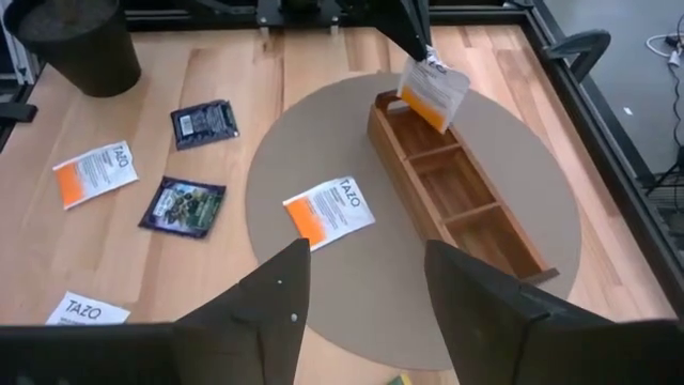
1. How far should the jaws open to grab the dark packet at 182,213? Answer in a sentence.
The span of the dark packet at 182,213 from edge to edge is 74 mm.
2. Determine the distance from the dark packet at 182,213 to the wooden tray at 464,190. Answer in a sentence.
The segment joining the dark packet at 182,213 and the wooden tray at 464,190 has a length of 313 mm.
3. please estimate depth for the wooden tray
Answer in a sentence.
The wooden tray has a depth from the camera of 393 mm.
